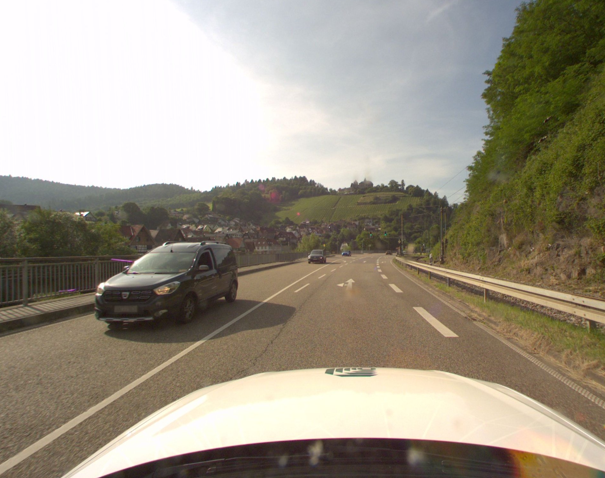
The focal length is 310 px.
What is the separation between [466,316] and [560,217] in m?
12.3

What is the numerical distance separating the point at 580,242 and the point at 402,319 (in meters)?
12.9

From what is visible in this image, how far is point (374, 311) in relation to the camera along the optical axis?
7740mm

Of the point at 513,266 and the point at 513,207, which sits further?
the point at 513,207

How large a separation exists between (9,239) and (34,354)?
2436 inches

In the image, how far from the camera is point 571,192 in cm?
1390

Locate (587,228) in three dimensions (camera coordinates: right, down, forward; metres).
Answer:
(13.08, -0.47, 12.55)

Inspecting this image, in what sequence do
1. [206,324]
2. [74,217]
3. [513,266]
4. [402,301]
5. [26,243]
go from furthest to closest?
[74,217], [26,243], [513,266], [402,301], [206,324]

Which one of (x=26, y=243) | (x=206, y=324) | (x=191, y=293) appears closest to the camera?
(x=206, y=324)

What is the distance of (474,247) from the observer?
2418cm

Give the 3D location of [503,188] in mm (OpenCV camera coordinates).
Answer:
(15076, -3723, 21418)

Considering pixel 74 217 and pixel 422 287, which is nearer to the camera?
pixel 422 287

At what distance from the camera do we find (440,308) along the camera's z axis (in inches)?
306

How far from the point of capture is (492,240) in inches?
879

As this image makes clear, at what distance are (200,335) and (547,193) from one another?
66.5 feet

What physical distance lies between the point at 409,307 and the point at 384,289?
12.8ft

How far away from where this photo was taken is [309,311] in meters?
8.08

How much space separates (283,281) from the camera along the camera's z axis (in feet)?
54.2

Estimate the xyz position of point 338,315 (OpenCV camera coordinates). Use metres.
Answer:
(0.88, 1.82, 7.30)

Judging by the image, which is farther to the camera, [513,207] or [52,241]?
[52,241]

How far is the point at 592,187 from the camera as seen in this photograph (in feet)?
41.5

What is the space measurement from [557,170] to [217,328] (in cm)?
1846

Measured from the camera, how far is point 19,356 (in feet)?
17.2
